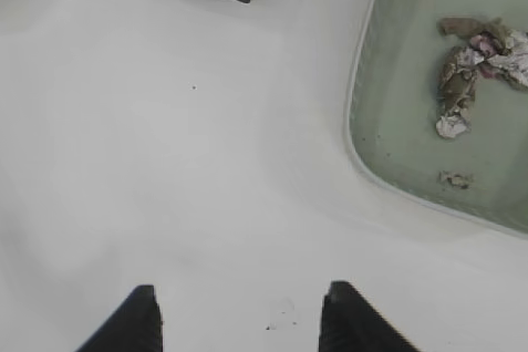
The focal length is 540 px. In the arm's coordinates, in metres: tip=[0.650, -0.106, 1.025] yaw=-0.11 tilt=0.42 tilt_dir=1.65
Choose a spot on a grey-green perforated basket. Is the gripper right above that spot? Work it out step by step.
Grey-green perforated basket: at (373, 151)
Where the gripper would land: (261, 217)
Gap right in the image ≈ 0.073 m
Gap up in the image ≈ 0.042 m
Image right, in the arm's axes = (cos(yaw), sin(yaw)) = (cos(-0.11), sin(-0.11)) = (0.994, -0.110)
Image up, in the arm's axes = (-sin(yaw), cos(yaw)) = (0.110, 0.994)
Move = gap right · image right + gap up · image up = 0.073 · (0.994, -0.110) + 0.042 · (0.110, 0.994) = (0.077, 0.034) m
New position = tip + move = (0.650, -0.106) + (0.077, 0.034) = (0.727, -0.072) m
Distance to move = √(0.077² + 0.034²) = 0.084 m
Lined up (within 0.02 m)? 0.084 ≥ 0.02, so no
